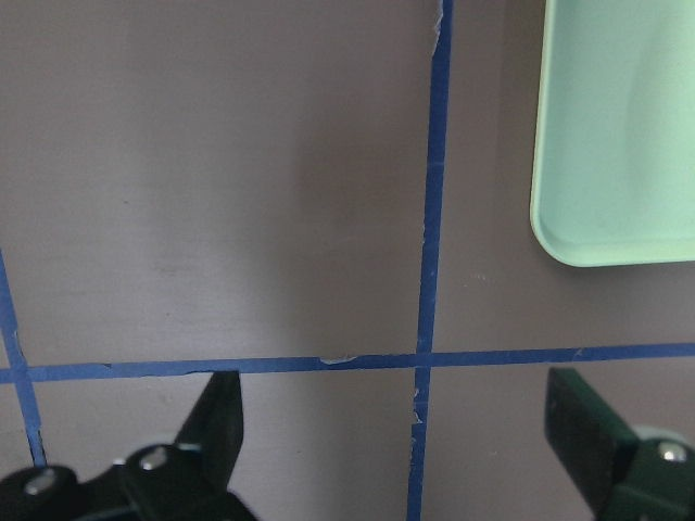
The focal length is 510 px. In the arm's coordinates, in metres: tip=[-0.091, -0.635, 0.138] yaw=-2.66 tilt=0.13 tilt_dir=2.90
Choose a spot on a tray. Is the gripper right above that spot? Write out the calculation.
Tray: pixel (614, 165)
Spot straight below the gripper: (357, 256)
Gap right in the picture ≈ 0.147 m
Gap up in the picture ≈ 0.047 m
Picture right, in the arm's axes = (cos(yaw), sin(yaw)) = (cos(-2.66), sin(-2.66)) = (-0.886, -0.463)
Picture up, in the arm's axes = (-sin(yaw), cos(yaw)) = (0.463, -0.886)
Move = gap right × picture right + gap up × picture up = 0.147 × (-0.886, -0.463) + 0.047 × (0.463, -0.886) = (-0.108, -0.110) m
Goal = tip + move = (-0.091, -0.635) + (-0.108, -0.110) = (-0.199, -0.745) m
Length of the move = √((-0.108)² + (-0.110)²) = 0.154 m
Lined up (within 0.02 m)? 0.154 ≥ 0.02, so no
